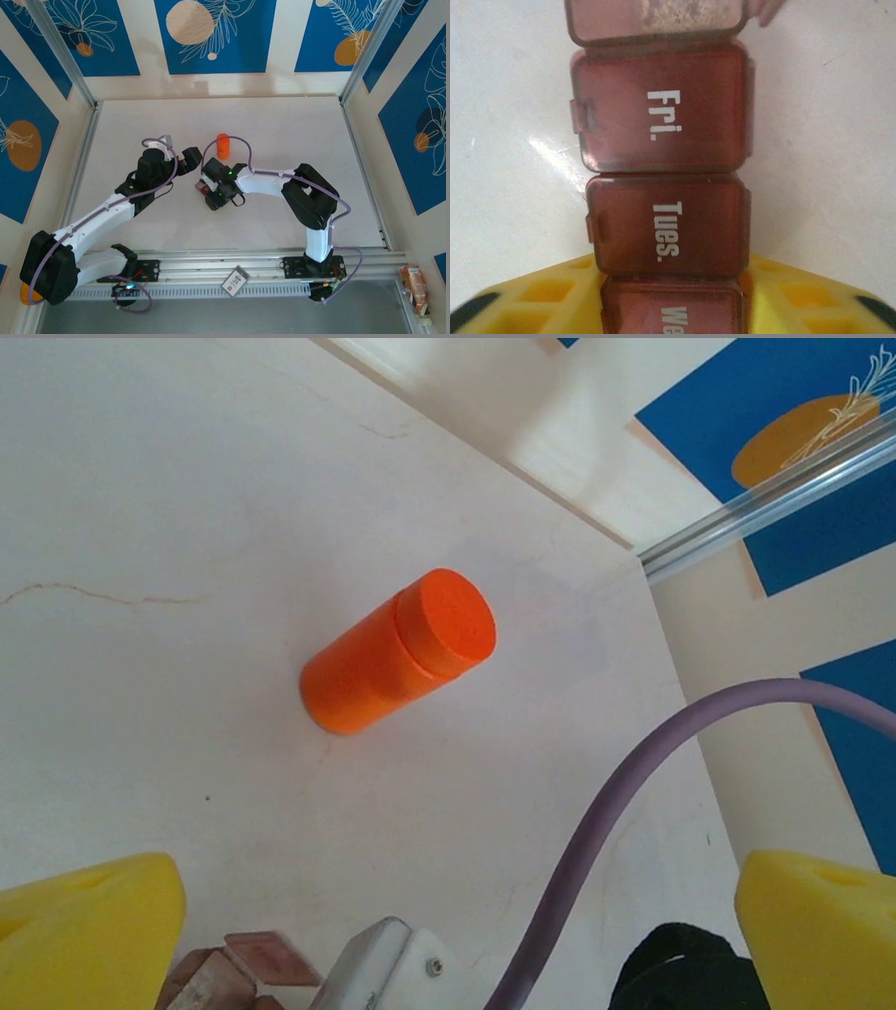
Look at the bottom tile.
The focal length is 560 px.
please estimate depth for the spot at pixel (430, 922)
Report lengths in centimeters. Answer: 31.9
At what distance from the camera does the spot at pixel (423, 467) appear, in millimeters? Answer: 503
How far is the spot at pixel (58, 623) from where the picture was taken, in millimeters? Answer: 243
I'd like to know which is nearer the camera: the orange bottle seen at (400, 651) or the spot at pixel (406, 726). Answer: orange bottle seen at (400, 651)
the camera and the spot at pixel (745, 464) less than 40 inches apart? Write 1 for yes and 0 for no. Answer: 1
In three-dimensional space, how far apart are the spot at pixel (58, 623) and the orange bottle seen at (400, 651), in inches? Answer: 5.9
